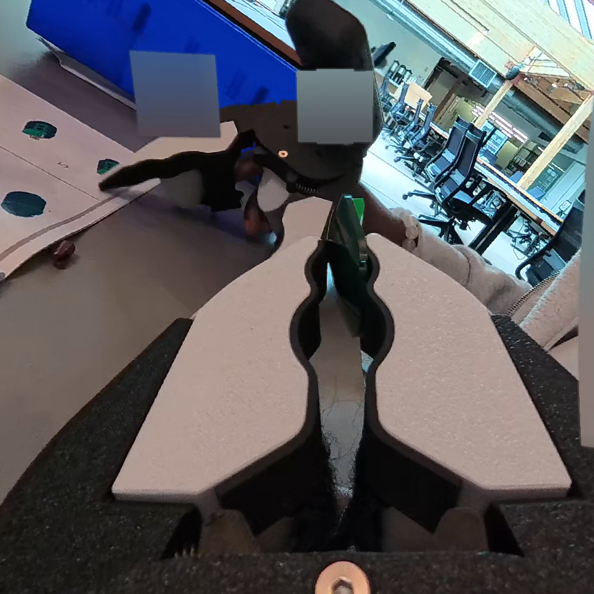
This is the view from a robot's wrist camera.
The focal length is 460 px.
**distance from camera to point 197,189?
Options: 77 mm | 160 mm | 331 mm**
331 mm

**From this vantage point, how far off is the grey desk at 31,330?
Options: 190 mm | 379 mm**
190 mm

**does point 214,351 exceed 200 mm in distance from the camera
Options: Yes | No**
No

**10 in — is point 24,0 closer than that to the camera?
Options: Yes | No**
No

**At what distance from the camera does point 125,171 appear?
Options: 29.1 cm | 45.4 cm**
29.1 cm

